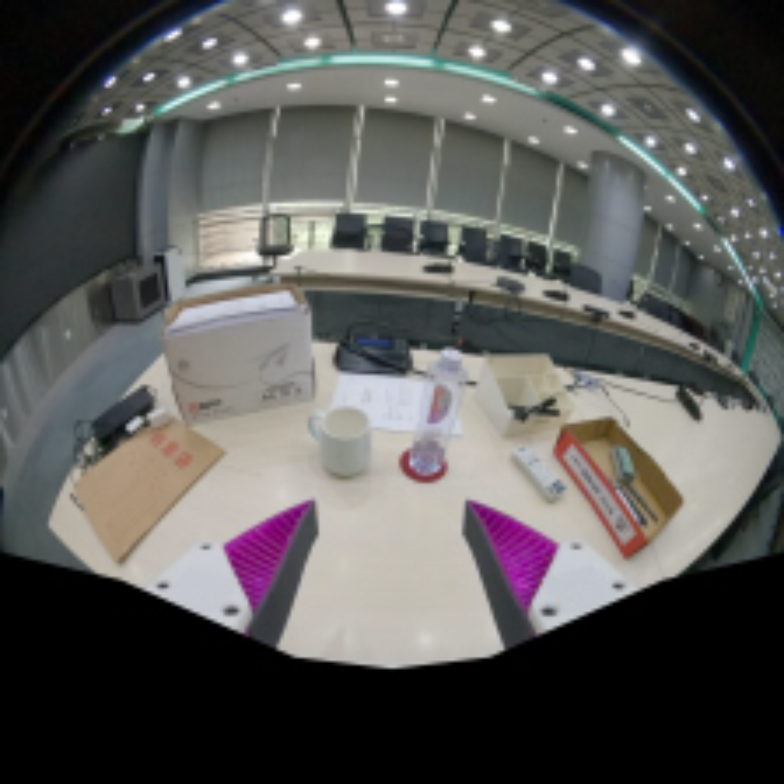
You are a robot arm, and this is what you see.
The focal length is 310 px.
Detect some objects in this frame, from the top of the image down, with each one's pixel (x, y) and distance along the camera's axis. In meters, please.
1. black office chair: [351, 229]; 4.193 m
2. black office chair: [274, 232]; 4.149 m
3. black office chair: [397, 236]; 4.361 m
4. black office chair: [432, 236]; 4.623 m
5. black office chair: [474, 239]; 4.626 m
6. black office chair: [509, 250]; 4.785 m
7. black office chair: [533, 253]; 5.158 m
8. black office chair: [561, 260]; 5.305 m
9. black office chair: [586, 278]; 2.966 m
10. white paper sheet: [187, 320]; 0.515 m
11. white cardboard box: [250, 362]; 0.562 m
12. clear plastic bottle: [446, 379]; 0.427 m
13. small white box: [505, 379]; 0.695 m
14. white paper sheet: [390, 404]; 0.713 m
15. white mug: [344, 435]; 0.562 m
16. red cardboard box: [586, 446]; 0.652 m
17. white remote control: [540, 474]; 0.535 m

